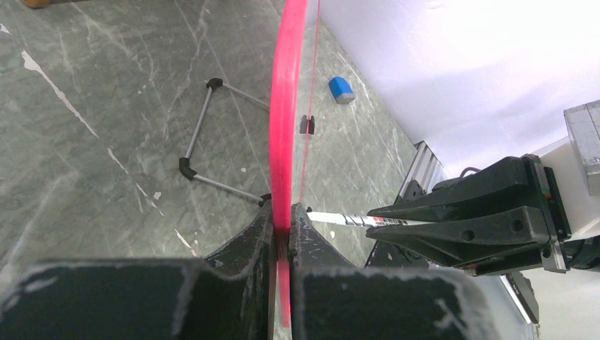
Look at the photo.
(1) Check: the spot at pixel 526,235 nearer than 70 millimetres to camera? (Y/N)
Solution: N.
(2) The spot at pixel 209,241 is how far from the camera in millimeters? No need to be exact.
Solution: 318
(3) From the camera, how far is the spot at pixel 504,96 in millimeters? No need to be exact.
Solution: 668
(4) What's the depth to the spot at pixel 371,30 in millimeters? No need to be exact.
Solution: 738
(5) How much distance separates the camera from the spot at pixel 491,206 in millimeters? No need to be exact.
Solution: 225
